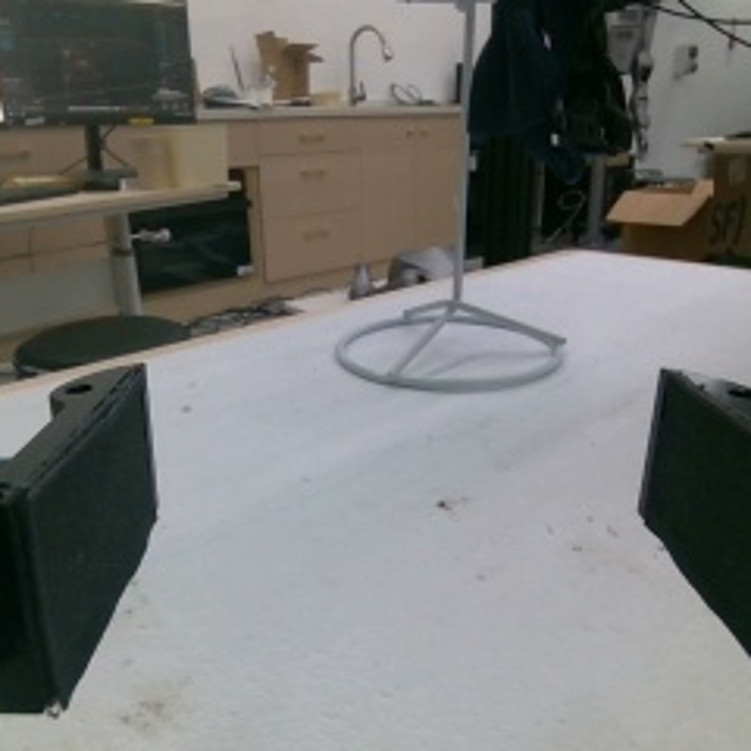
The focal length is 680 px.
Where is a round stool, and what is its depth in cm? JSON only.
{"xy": [79, 342], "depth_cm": 121.3}
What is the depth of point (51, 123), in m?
1.745
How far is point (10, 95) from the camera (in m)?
1.642
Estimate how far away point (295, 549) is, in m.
0.228
